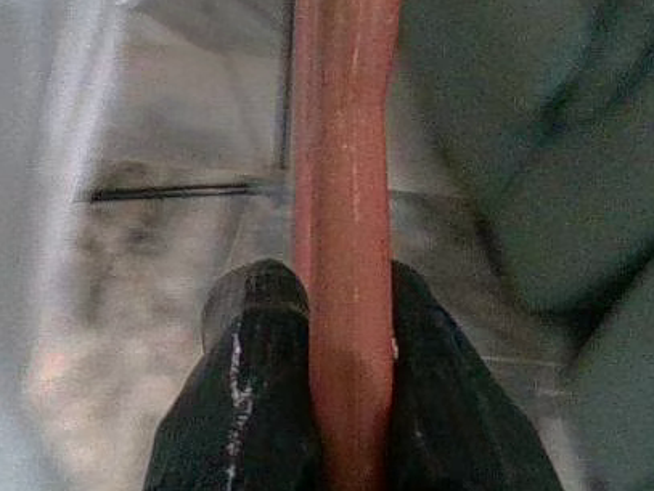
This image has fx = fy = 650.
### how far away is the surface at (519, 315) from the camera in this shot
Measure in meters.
It's about 0.934 m away.

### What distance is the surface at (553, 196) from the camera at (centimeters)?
Close to 85.3 cm.

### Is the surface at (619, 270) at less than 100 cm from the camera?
Yep.

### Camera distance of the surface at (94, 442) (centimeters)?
Roughly 73.9 cm from the viewpoint.

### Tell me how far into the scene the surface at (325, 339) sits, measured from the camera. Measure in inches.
Close to 2.6 in.

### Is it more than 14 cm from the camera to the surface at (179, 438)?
Nope.

